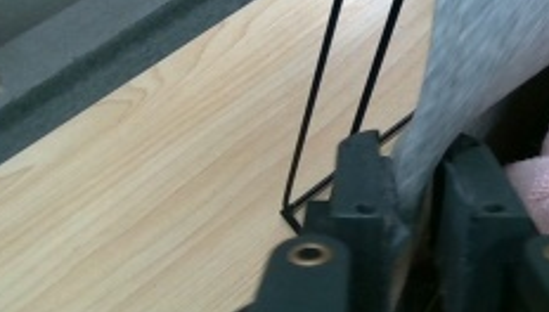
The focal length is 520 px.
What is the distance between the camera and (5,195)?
13.21 inches

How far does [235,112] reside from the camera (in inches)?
12.80

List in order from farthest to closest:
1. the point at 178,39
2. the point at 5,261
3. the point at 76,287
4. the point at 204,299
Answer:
the point at 178,39 > the point at 5,261 > the point at 76,287 > the point at 204,299

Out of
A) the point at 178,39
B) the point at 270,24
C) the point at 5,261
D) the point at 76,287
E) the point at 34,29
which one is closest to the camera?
the point at 76,287

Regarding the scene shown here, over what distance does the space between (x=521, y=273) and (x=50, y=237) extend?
0.292m

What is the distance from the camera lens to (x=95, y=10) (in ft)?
4.545

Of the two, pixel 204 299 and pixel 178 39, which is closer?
pixel 204 299

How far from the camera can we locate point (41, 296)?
292 mm

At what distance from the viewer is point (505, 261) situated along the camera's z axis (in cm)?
7.3

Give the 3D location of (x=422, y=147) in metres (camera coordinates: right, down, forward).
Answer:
(0.026, -0.001, 0.089)

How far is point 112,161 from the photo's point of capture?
12.94 inches

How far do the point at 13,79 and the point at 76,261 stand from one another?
1165 millimetres

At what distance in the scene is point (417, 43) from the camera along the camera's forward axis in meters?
0.318

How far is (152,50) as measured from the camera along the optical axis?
125.7 cm

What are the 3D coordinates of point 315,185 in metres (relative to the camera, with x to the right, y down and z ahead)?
(0.024, 0.016, 0.282)

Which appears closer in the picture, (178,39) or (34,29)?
(178,39)

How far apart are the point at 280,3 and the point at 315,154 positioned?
133 mm

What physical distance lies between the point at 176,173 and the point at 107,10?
118.4 cm

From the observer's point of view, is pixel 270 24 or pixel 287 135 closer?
pixel 287 135

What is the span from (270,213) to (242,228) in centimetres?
1.7

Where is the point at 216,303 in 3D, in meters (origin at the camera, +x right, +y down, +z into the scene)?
(-0.027, 0.073, 0.263)

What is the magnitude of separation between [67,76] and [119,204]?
1063mm

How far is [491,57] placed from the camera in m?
0.084
